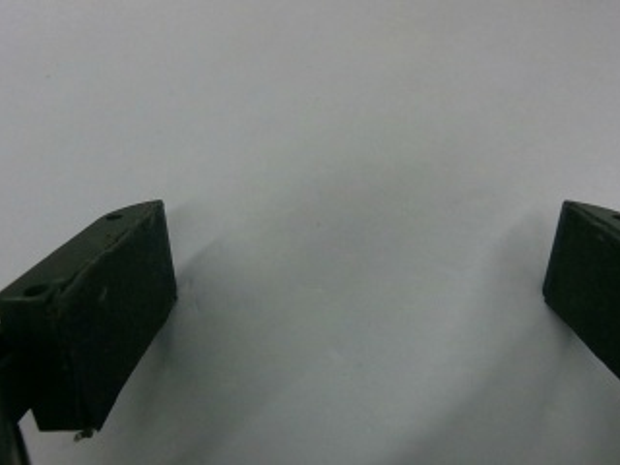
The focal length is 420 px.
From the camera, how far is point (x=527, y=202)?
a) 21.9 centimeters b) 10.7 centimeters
b
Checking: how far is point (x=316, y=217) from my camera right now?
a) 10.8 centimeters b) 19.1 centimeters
a
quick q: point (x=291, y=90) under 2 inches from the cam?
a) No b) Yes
a
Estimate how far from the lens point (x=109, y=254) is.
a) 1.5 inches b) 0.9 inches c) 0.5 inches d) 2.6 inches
d
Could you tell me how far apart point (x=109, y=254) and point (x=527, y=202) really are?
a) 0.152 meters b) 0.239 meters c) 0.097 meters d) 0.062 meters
c
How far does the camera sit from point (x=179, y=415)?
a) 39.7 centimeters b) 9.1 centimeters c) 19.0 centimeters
b
